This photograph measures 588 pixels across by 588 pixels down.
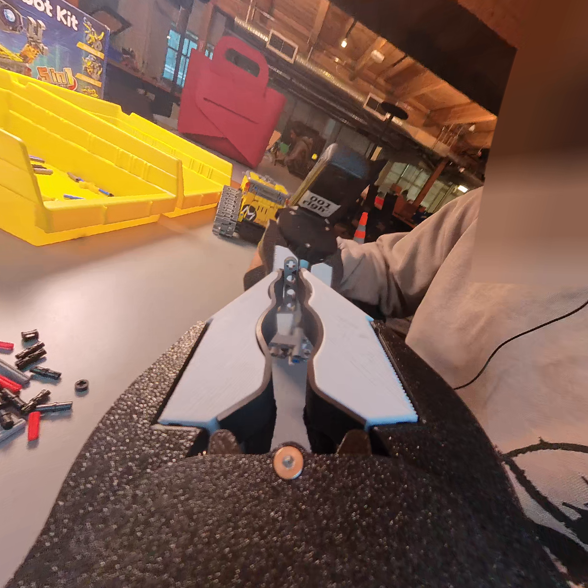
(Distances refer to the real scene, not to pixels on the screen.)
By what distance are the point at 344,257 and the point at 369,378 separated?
0.355m

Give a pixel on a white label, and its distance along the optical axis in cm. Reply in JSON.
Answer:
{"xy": [318, 203], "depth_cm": 27.5}

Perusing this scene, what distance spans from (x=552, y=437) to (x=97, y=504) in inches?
10.43

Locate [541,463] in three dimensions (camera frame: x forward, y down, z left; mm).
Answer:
(179, 120, -175)

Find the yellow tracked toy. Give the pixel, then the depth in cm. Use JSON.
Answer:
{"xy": [254, 204], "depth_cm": 49.0}

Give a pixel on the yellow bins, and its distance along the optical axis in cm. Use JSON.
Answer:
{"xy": [88, 177], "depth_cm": 42.4}

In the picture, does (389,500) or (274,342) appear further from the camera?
(274,342)

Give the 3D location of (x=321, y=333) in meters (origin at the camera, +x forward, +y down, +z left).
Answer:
(0.095, 0.014, -0.010)

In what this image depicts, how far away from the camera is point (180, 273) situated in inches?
13.15

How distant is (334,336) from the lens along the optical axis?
89 mm

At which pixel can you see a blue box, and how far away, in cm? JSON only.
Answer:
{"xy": [44, 41], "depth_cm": 43.4}

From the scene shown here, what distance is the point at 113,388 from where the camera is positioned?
0.598 feet

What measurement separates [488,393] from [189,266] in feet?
1.206

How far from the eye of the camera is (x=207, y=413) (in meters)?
0.065

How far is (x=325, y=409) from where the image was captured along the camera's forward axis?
0.071 m

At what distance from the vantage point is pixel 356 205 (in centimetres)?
409.8

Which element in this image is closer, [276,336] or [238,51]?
[276,336]

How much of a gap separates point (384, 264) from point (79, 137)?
530mm

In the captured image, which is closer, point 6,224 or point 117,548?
point 117,548

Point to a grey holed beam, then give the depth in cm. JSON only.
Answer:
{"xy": [289, 291], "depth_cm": 15.0}

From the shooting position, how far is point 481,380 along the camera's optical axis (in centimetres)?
24.0

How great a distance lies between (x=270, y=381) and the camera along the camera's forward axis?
0.073 meters
